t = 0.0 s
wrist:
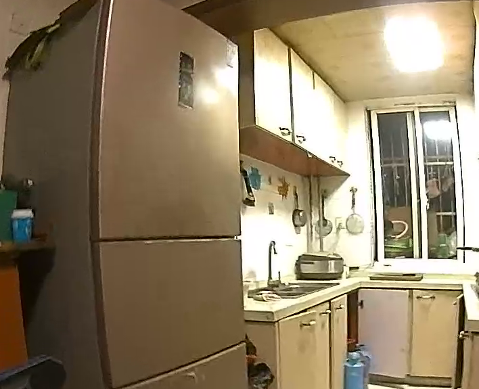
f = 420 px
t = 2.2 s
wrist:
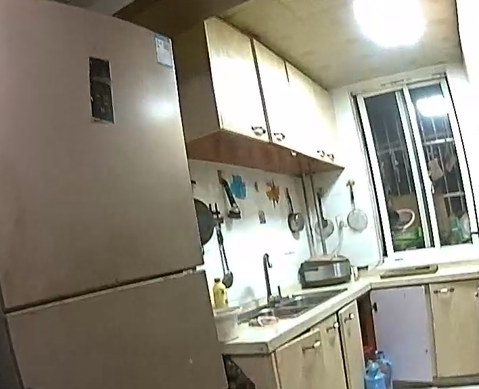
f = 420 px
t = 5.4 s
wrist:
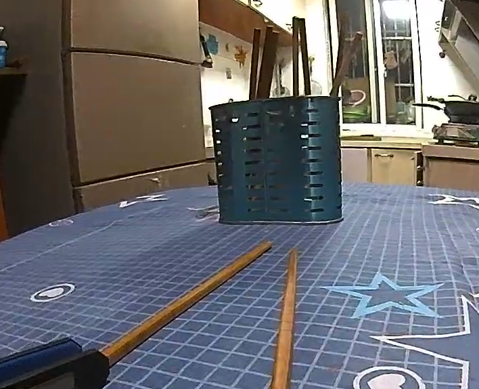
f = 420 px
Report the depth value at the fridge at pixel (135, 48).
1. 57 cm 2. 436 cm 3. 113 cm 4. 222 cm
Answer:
3
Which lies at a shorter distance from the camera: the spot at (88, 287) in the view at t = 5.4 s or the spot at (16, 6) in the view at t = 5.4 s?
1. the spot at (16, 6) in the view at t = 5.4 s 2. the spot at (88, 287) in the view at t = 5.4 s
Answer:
2
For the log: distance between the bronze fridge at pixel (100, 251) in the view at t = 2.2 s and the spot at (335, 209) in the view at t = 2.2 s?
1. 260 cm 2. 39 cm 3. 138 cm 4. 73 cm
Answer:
1
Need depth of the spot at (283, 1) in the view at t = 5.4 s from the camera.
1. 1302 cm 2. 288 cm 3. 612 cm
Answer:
2
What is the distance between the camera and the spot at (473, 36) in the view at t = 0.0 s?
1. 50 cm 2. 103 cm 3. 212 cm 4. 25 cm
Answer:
3
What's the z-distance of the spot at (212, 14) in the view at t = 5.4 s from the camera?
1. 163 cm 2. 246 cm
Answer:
2
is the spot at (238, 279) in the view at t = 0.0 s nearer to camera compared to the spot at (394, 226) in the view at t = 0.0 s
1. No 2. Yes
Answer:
2
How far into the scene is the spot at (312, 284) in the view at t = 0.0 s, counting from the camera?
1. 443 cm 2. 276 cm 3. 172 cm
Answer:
2
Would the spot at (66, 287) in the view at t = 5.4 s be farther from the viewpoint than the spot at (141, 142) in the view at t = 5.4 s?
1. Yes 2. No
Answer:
2
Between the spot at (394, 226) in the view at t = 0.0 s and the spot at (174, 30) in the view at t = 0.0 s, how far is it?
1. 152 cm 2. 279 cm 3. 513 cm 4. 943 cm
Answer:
2
